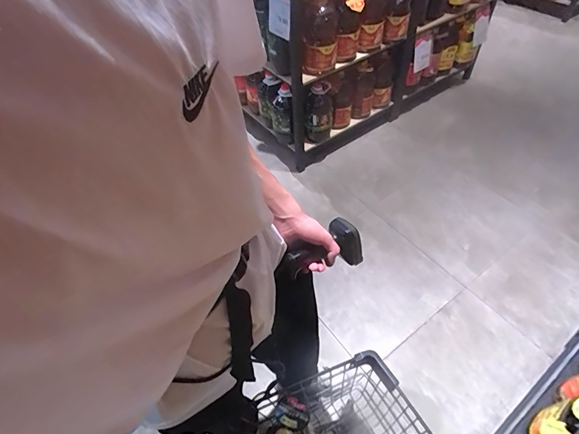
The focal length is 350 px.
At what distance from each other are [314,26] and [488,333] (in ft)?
4.640

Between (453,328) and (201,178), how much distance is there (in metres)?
1.410

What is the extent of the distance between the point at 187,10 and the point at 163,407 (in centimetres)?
43.0

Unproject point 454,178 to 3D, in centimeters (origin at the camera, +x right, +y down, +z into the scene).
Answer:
(87.4, -20.5, 185.9)

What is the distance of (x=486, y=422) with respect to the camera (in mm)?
1206

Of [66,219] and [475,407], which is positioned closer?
[66,219]

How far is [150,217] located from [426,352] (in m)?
1.345

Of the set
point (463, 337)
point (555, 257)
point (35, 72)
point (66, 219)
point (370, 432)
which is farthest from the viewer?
point (555, 257)

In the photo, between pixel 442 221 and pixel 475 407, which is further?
pixel 442 221

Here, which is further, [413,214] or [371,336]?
[413,214]

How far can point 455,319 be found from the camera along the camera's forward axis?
141.4 centimetres

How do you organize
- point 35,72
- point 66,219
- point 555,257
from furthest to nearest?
1. point 555,257
2. point 66,219
3. point 35,72

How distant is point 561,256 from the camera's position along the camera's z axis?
1517 mm

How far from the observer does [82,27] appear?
6.84 inches

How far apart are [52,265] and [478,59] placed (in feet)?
9.093

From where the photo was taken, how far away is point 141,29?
198 millimetres

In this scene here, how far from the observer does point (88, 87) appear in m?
0.186

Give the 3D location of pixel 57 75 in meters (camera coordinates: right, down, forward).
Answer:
(-0.114, -0.070, 0.173)

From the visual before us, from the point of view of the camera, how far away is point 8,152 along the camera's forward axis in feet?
0.547

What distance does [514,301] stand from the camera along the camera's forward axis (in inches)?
55.48

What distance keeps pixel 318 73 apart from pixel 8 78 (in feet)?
5.117

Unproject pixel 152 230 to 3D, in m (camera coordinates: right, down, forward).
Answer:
(-0.102, 0.010, 0.263)

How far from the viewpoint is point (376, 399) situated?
0.857 metres
